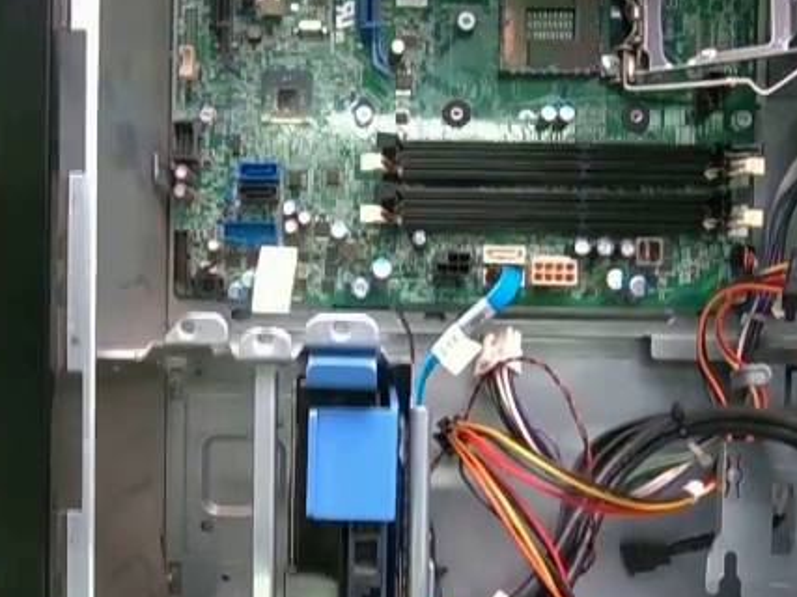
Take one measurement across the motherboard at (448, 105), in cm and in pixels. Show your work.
Actual size: about 24.4 cm
Endpoints: (174, 105), (756, 105)
Size in the image = 756 - 174 = 582 px
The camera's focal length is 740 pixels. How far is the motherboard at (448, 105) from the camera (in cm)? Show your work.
Depth = focal length * actual size / size in the image = 740 * 24.4 / 582 = 31.0 cm
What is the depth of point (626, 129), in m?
0.307
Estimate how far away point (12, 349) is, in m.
0.160
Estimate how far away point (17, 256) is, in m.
0.159
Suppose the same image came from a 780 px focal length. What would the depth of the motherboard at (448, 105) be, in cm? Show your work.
Depth = focal length * actual size / size in the image = 780 * 24.4 / 582 = 32.7 cm
